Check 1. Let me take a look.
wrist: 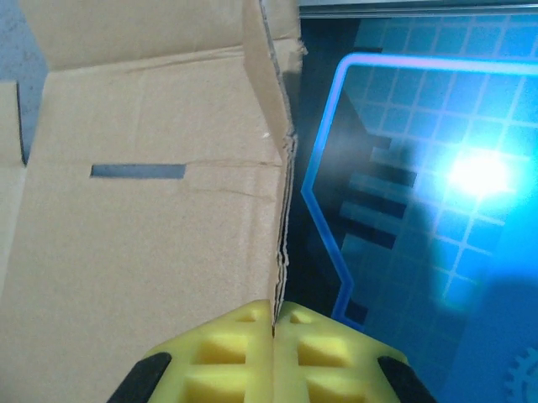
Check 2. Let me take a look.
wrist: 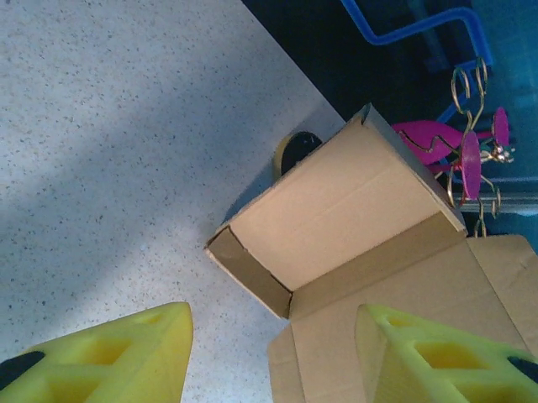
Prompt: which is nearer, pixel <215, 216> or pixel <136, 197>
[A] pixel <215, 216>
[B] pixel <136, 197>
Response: [B]

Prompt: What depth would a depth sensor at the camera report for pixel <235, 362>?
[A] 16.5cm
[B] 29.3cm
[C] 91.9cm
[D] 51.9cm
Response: [D]

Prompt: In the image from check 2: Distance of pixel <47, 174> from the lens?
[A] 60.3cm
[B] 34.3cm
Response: [B]

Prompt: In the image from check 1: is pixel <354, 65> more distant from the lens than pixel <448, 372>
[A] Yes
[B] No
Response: [A]

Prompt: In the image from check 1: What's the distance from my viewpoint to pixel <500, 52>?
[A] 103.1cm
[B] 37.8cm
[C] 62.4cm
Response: [B]

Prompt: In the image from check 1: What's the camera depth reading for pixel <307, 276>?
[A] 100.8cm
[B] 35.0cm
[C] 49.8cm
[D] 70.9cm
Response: [C]

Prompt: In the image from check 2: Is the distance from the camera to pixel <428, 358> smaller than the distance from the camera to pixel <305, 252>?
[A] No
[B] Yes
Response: [B]

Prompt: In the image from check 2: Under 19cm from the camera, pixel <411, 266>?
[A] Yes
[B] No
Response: [B]

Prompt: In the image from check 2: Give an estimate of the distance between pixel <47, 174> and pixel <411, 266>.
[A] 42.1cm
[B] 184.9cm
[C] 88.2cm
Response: [A]

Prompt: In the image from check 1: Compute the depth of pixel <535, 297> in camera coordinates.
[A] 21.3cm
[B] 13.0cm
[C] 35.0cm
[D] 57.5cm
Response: [C]

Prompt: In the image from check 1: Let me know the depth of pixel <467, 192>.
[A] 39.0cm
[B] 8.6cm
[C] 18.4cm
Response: [A]

